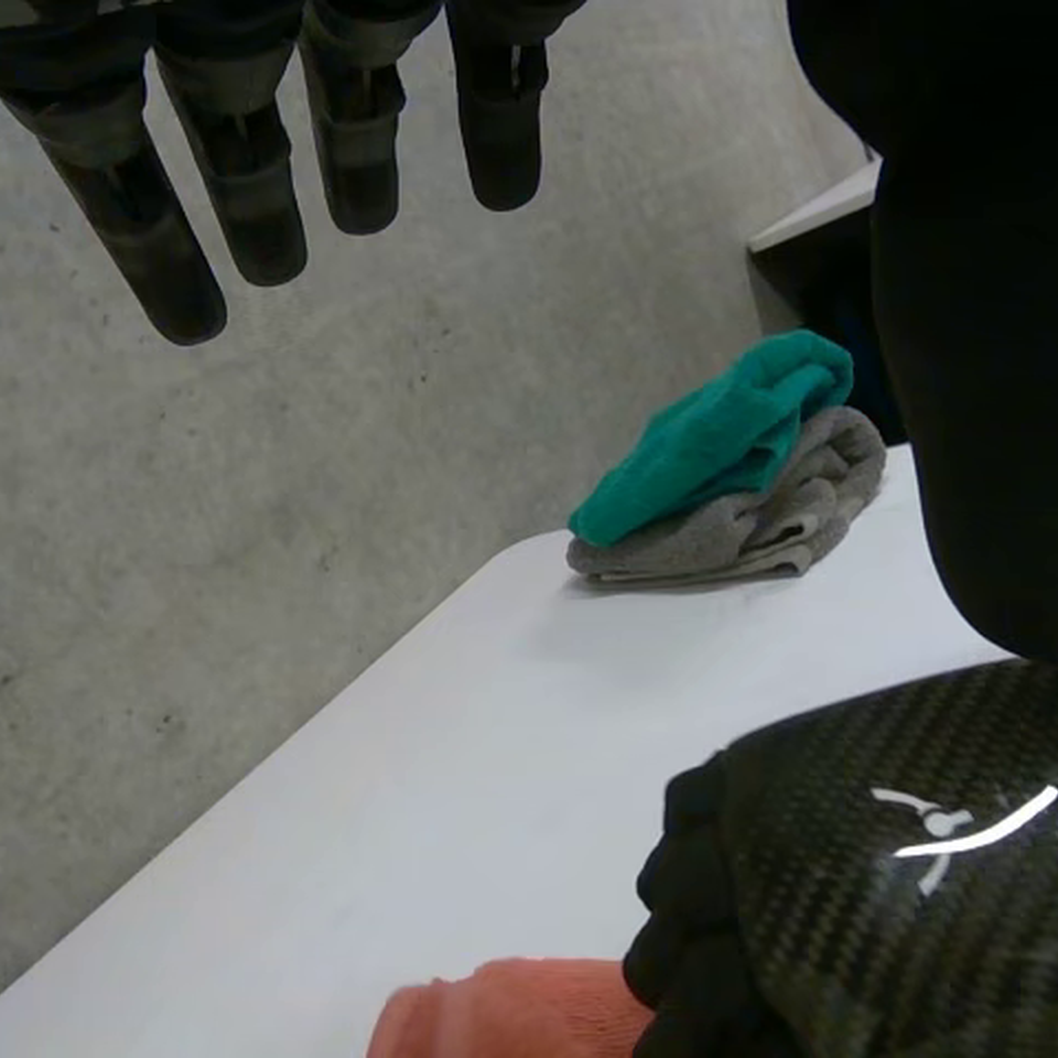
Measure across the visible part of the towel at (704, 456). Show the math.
True span: about 23.0 cm
Opposite edges: (583, 538), (848, 360)
Span in pixels = sqrt((848 - 583)^2 + (538 - 360)^2) = 319 px
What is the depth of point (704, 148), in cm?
161.4
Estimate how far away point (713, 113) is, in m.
1.669
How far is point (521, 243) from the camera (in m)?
1.120
